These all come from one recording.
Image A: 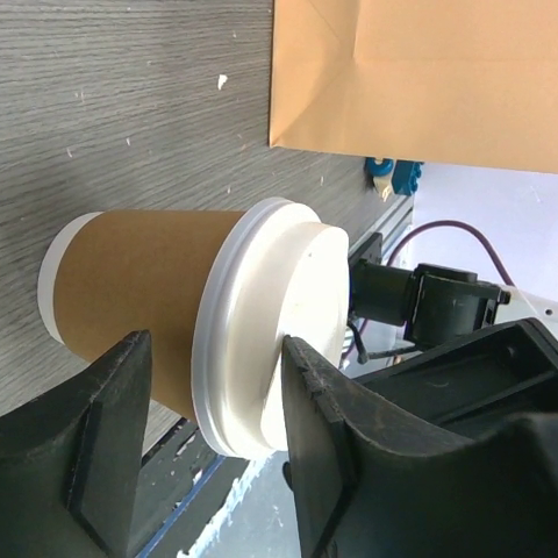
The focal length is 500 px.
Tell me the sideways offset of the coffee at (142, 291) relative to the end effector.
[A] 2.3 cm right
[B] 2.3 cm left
[B]
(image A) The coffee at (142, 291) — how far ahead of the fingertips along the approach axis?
1.8 cm
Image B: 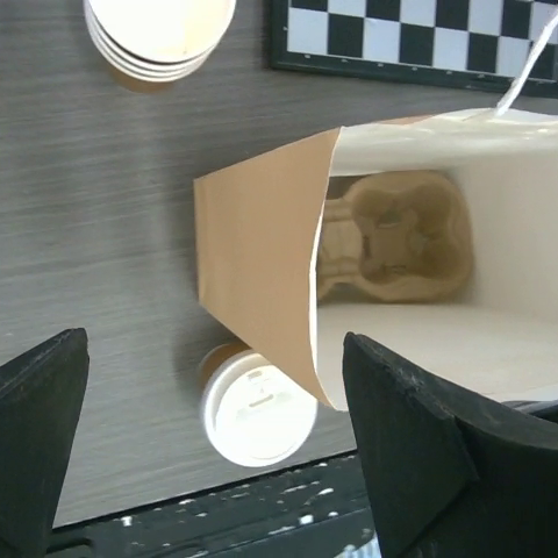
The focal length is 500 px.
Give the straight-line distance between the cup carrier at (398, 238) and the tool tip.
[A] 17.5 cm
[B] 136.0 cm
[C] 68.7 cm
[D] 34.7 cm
[D]
